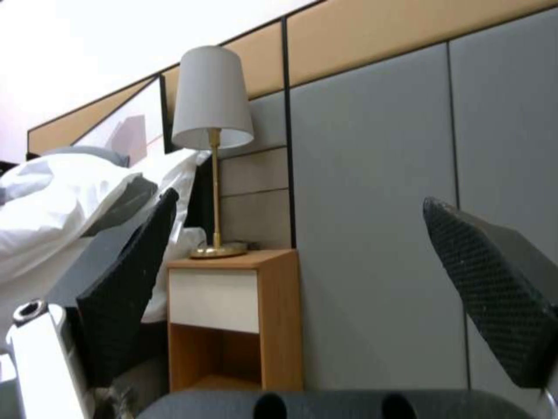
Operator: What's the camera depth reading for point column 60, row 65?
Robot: Roughly 1901 mm.
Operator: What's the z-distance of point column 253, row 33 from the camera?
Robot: It's roughly 1218 mm from the lens.
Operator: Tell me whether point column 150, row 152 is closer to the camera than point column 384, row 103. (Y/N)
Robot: N
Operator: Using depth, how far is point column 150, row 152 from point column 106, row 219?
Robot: They're about 513 mm apart.
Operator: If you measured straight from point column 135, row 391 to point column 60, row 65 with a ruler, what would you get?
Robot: I'd say 1835 mm.
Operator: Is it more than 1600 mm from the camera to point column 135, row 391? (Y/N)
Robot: N
